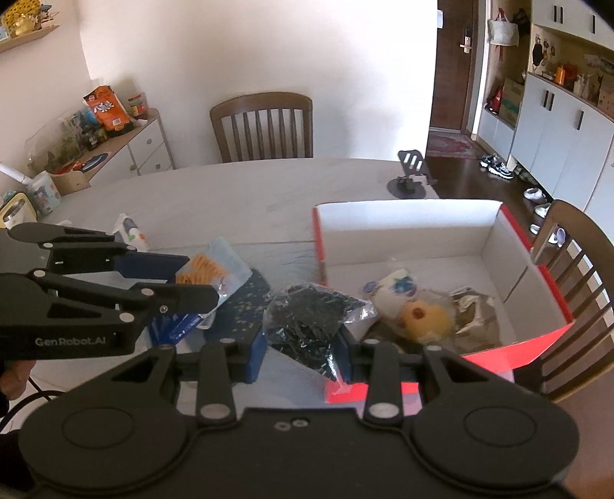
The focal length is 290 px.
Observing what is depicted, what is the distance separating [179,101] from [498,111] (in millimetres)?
2599

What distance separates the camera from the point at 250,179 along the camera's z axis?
60.7cm

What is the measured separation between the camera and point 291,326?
140 millimetres

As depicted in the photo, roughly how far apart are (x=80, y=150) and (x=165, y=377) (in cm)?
131.9

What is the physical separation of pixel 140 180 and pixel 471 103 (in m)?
3.036

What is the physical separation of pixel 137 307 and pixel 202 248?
0.371 meters

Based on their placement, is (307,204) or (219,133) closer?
(307,204)

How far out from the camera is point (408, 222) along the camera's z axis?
0.362 metres

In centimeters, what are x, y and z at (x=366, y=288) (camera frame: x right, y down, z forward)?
(7.7, 3.0, 33.1)

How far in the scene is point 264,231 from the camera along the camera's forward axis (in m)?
0.485

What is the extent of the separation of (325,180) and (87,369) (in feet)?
1.835

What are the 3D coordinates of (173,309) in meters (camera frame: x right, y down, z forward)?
(-0.066, 0.024, 0.138)

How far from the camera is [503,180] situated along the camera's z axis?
6.252 feet

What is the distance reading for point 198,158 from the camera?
1314 mm

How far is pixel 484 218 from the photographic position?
13.88 inches

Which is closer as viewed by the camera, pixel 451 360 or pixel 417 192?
pixel 451 360

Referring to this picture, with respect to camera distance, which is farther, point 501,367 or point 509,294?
point 509,294

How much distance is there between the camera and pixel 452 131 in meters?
2.526

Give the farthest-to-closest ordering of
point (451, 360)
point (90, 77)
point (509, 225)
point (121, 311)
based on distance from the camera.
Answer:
point (90, 77) → point (509, 225) → point (121, 311) → point (451, 360)

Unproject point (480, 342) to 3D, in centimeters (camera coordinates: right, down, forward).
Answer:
(20.8, 9.2, 27.6)

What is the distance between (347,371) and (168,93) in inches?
55.06

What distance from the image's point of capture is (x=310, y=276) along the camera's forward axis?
1.349ft

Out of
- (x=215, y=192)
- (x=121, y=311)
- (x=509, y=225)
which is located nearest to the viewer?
(x=121, y=311)
